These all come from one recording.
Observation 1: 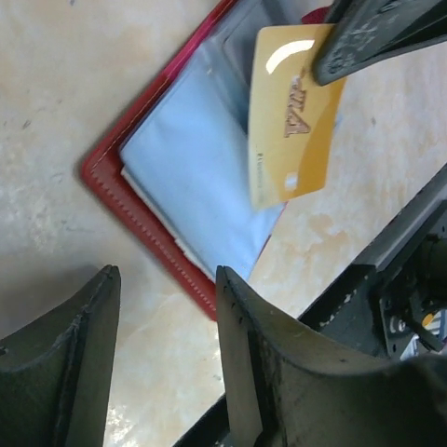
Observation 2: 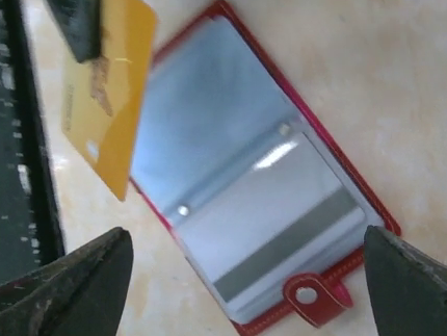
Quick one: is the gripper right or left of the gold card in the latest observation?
right
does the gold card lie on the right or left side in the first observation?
right
